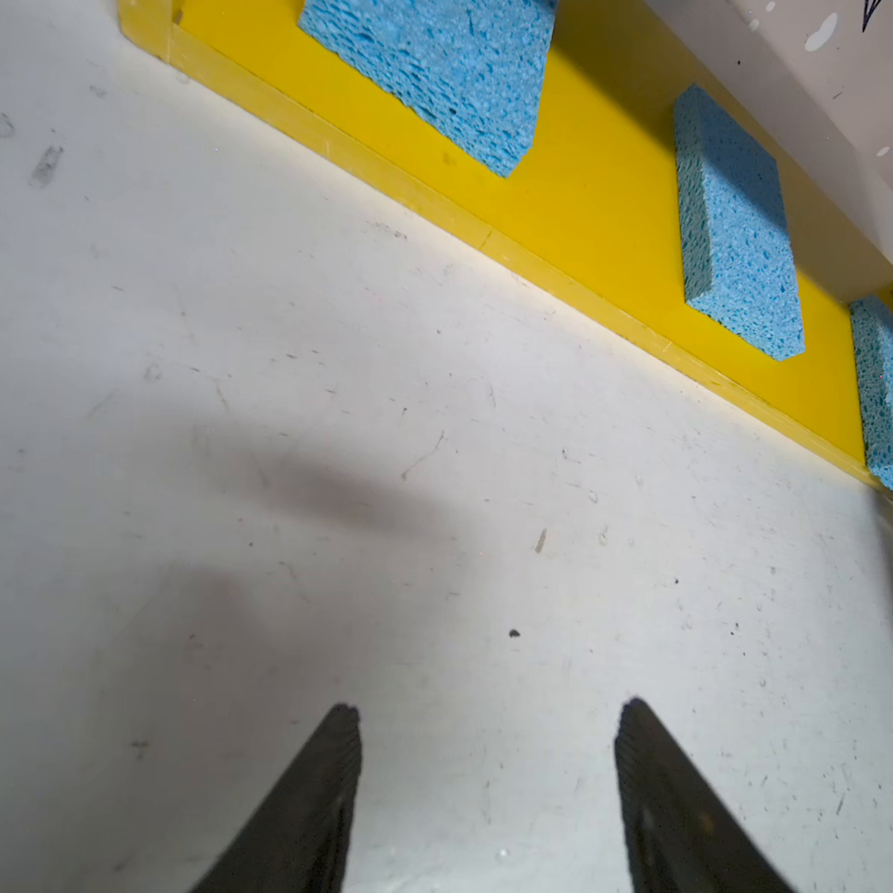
Centering the tool tip on the blue sponge at <740, 271> calls for a sideways translation of 12 cm to the right.
Looking through the camera, the blue sponge at <740, 271> is about 23 cm away.
According to the wrist camera, the blue sponge at <740, 271> sits relative to the claw's center line at 5 cm up.
